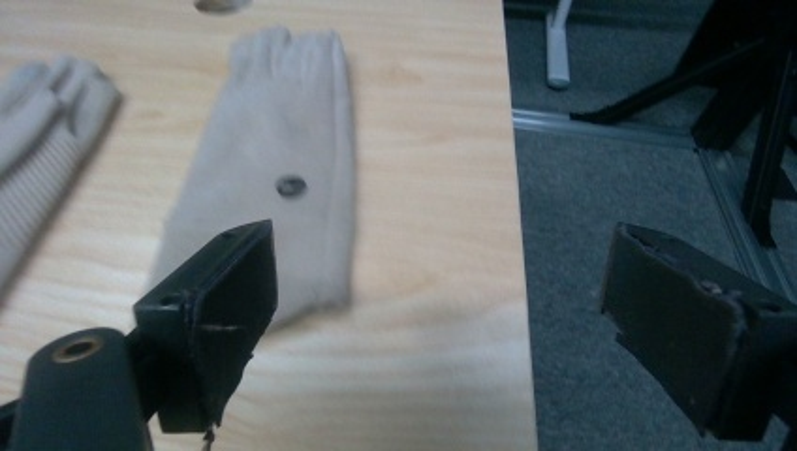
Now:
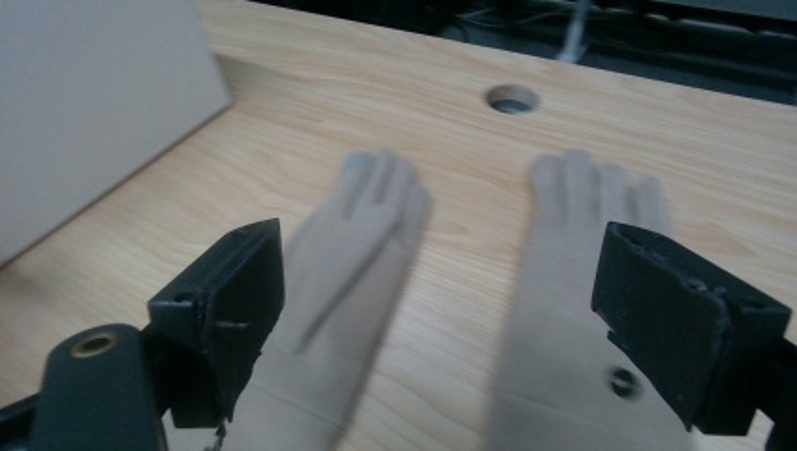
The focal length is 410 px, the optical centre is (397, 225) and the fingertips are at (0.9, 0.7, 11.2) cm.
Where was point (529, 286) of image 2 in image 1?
[210, 137]
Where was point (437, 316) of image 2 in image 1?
[121, 189]
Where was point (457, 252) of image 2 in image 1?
[149, 134]
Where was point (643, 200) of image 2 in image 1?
[318, 47]
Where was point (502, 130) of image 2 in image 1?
[210, 28]
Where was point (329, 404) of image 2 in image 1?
out of view
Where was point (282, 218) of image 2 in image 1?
out of view
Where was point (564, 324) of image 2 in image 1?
[242, 160]
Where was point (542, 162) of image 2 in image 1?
[240, 42]
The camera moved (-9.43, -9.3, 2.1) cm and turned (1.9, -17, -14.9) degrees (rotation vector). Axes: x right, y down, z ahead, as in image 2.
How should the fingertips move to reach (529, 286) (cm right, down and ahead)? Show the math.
Match in image 1: (210, 137)
Lens distortion: small
With the camera's turn undone = (210, 137) rotated by (-1.9, 17, 14.9) degrees = (367, 131)
Shift in x = 367 - 529 = -162 px
Pixels from centre = 367 - 397 = -30 px
Depth = (focal length * move right - pixels from centre * move ahead) / shift = (410 * (-9.43) - (-30) * 2.1) / (-162) = (-3866.3 - (-63)) / (-162) = -3803.3 / (-162) = 23.5 cm
Right of the camera = (x - centre x) * depth / focal length = (529 - 397) * 23.5 / 410 = 7.6 cm
Down from the camera = (y - centre y) * depth / focal length = (286 - 225) * 23.5 / 410 = 3.5 cm
From the fingertips = (right, down, depth) - fingertips = (7.6, 3.5, 23.5) - (0.9, 0.7, 11.2) = (6.7, 2.8, 12.3) cm
If I closed now, would that point be between the fingertips? no
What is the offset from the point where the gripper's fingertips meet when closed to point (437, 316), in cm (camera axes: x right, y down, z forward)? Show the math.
Match in image 1: (121, 189)
Lens distortion: small
With the camera's turn undone = (121, 189) rotated by (-1.9, 17, 14.9) degrees = (285, 160)
Shift in y = 160 - 316 = -156 px
Pixels from centre = 160 - 225 = -65 px
Depth = (focal length * move down - pixels from centre * move ahead) / shift = (410 * (-9.3) - (-65) * 2.1) / (-156) = (-3813 - (-136.5)) / (-156) = -3676.5 / (-156) = 23.6 cm
Right of the camera = (x - centre x) * depth / focal length = (437 - 397) * 23.6 / 410 = 2.3 cm
Down from the camera = (y - centre y) * depth / focal length = (316 - 225) * 23.6 / 410 = 5.2 cm
From the fingertips = (right, down, depth) - fingertips = (2.3, 5.2, 23.6) - (0.9, 0.7, 11.2) = (1.4, 4.5, 12.4) cm
If I closed now, would that point be between the fingertips? no
